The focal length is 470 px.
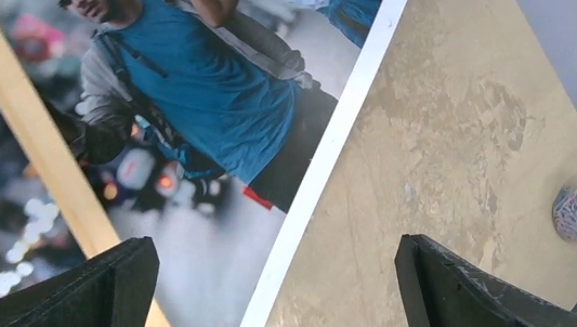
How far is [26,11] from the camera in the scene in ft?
0.94

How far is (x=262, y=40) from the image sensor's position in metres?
0.34

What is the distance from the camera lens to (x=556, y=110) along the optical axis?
1.590 ft

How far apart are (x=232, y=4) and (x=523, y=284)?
36.0 cm

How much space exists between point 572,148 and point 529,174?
7.6cm

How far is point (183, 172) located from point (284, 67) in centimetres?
10.6

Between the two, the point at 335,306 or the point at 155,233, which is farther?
the point at 335,306

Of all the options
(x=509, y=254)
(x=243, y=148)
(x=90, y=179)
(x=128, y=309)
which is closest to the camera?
(x=128, y=309)

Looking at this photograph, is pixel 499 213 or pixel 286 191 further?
pixel 499 213

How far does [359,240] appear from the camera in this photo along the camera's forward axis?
364mm

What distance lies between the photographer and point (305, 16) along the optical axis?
13.04 inches

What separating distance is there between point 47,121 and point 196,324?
0.15 meters

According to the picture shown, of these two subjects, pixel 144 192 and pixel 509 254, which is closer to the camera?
pixel 144 192

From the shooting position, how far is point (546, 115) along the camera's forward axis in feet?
1.56

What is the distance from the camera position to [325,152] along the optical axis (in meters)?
0.35

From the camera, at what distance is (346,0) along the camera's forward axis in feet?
1.06

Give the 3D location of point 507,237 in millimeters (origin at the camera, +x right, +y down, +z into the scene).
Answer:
(206, 70, 429)

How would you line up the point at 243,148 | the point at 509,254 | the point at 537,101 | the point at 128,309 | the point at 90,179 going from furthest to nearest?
the point at 537,101
the point at 509,254
the point at 243,148
the point at 90,179
the point at 128,309

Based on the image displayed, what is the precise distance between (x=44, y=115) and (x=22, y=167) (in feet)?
0.12

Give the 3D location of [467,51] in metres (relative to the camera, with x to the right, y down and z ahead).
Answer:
(0.172, -0.108, 0.442)

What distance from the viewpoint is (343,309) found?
0.35 metres

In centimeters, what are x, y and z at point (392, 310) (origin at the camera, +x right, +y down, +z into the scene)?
(8.3, 11.7, 36.7)

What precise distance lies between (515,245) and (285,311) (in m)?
0.24
